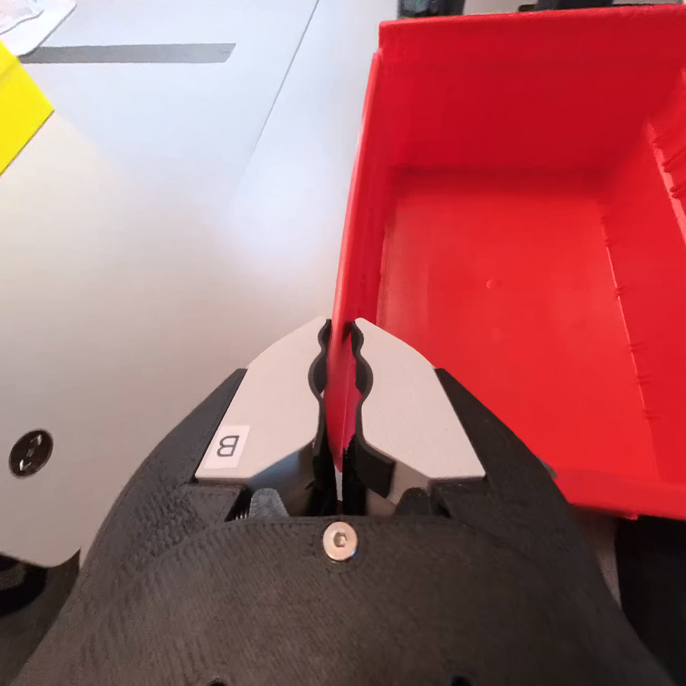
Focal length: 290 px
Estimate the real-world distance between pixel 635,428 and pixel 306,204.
31.5 cm
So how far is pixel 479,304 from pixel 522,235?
7.6 cm
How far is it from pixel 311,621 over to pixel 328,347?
9.1 cm
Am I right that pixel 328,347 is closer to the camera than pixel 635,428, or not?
Yes
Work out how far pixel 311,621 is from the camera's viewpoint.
4.1 cm
